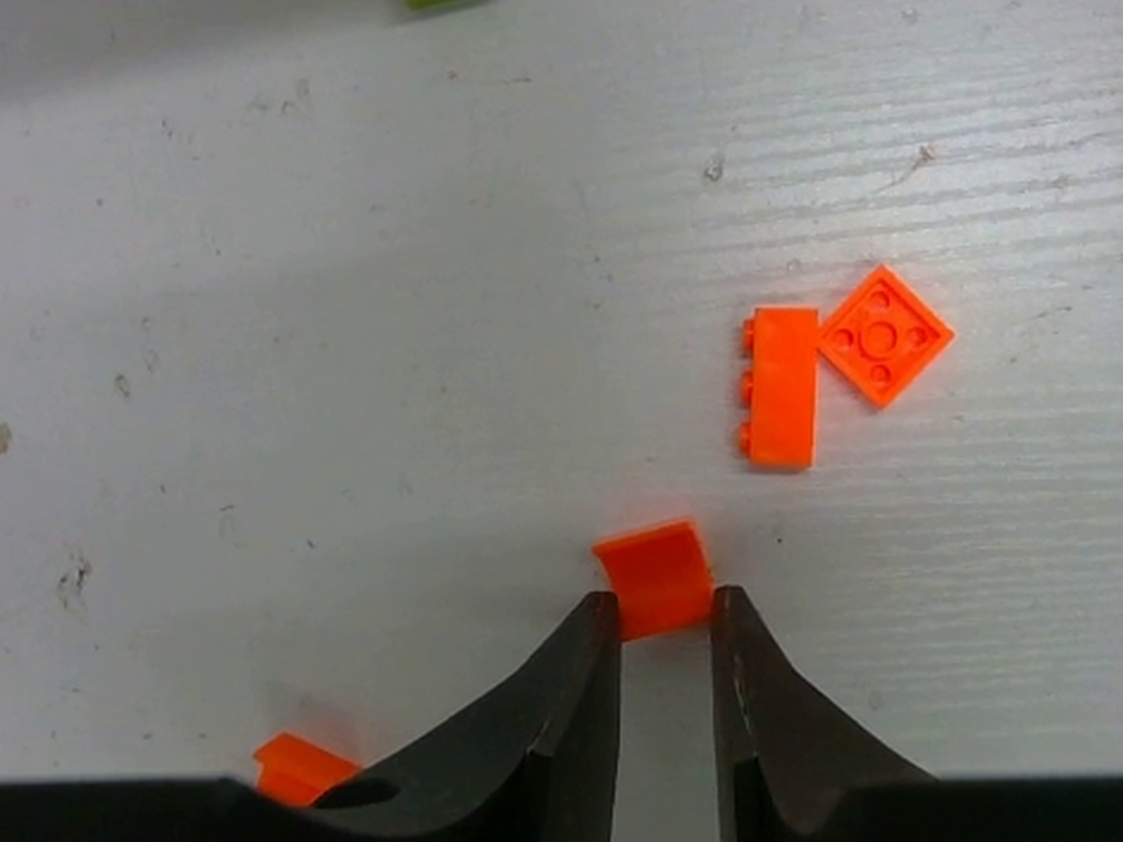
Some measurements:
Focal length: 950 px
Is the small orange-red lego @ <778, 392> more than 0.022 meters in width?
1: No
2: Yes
1
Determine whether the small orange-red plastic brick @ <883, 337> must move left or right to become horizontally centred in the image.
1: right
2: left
2
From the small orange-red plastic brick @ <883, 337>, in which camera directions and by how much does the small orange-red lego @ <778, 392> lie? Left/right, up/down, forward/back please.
left 0.016 meters, then down 0.009 meters, then back 0.002 meters
